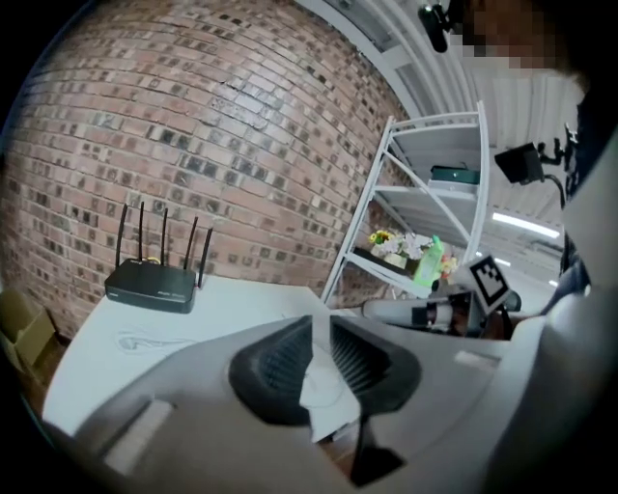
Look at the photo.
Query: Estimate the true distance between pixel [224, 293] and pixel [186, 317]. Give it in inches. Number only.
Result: 6.9
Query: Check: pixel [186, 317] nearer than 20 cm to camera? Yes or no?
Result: no
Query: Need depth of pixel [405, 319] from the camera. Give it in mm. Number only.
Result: 123
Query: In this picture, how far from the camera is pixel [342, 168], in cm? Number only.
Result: 70.4
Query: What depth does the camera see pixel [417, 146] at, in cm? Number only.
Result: 71.9
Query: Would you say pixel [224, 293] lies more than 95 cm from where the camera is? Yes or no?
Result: no
